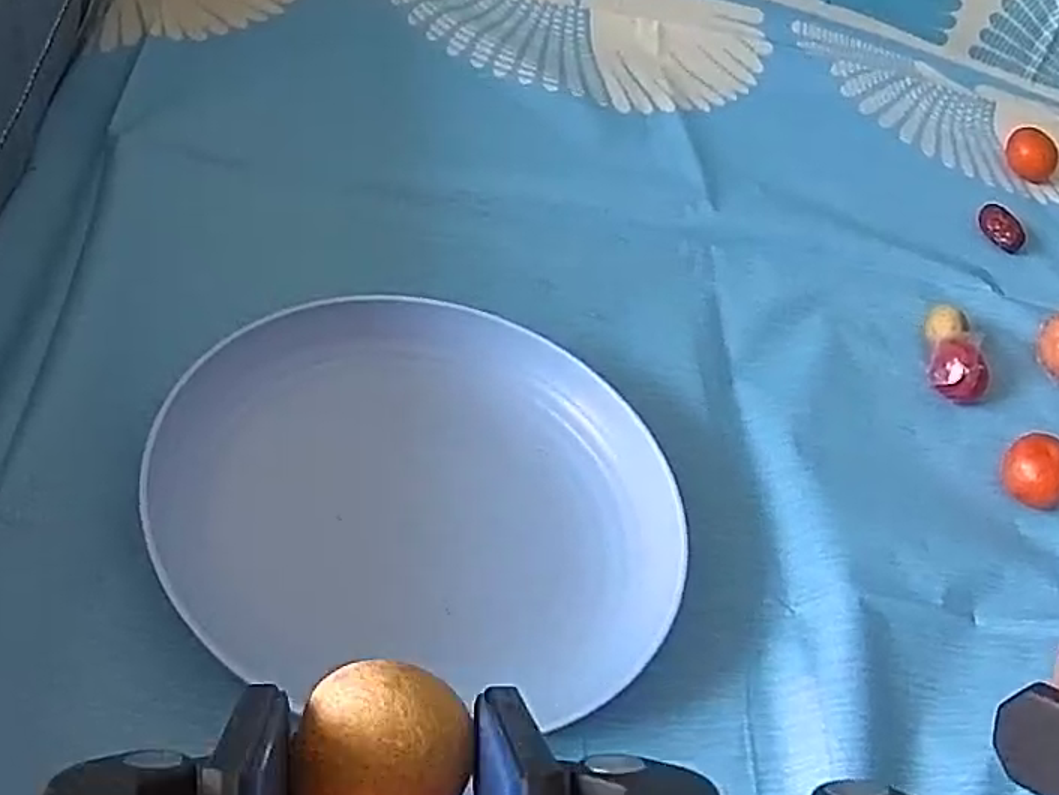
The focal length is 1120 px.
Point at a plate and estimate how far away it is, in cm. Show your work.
Pixel: (383, 473)
Edge pixels: (139, 483), (686, 532)
Apparent size = √((686 − 139)² + (532 − 483)²) = 549 px
True size ≈ 20.0 cm
Distance from the camera = focal length × true size / apparent size = 1120 × 20.0 / 549 = 40.8 cm
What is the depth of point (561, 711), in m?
0.361
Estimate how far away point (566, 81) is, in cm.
62.3
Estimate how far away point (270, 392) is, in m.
0.433
